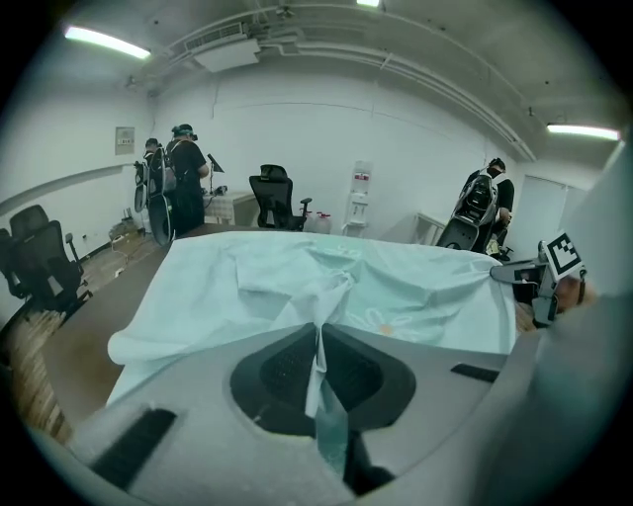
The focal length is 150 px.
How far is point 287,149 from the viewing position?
6.412 feet

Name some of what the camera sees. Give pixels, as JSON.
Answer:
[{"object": "tablecloth", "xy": [396, 287]}]

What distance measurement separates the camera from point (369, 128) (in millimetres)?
1754

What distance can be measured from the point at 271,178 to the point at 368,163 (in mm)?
1379

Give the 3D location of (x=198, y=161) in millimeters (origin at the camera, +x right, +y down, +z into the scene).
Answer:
(-1059, -806, 1019)

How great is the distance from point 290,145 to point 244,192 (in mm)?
969

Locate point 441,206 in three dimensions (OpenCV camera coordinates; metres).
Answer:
(2.215, -0.789, 2.118)

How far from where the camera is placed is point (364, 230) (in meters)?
2.425

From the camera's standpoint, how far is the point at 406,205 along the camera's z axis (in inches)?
85.90

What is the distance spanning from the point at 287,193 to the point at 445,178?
8.576 ft

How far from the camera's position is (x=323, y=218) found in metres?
2.076

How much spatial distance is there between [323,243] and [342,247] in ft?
0.200

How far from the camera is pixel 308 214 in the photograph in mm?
2172

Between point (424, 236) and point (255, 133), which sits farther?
point (424, 236)

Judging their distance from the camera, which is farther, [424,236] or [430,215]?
[424,236]

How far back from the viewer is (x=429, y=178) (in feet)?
6.407

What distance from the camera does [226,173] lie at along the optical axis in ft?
6.918
